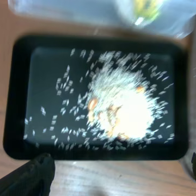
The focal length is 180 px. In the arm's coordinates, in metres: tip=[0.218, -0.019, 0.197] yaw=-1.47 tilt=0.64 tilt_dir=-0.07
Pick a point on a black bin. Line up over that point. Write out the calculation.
Black bin: at (17, 98)
Where the gripper would land: (105, 139)
Offset right in the picture ≈ -0.138 m
Offset up in the picture ≈ 0.061 m
Picture right, in the arm's axes = (cos(yaw), sin(yaw)) = (cos(-1.47), sin(-1.47)) = (0.101, -0.995)
Picture up, in the arm's axes = (-sin(yaw), cos(yaw)) = (0.995, 0.101)
Move = offset right × picture right + offset up × picture up = -0.138 × (0.101, -0.995) + 0.061 × (0.995, 0.101) = (0.047, 0.143) m
New position = tip + move = (0.218, -0.019) + (0.047, 0.143) = (0.265, 0.124) m
Distance to move = √(0.047² + 0.143²) = 0.151 m
Lined up already (within 0.02 m)? 0.151 ≥ 0.02, so no
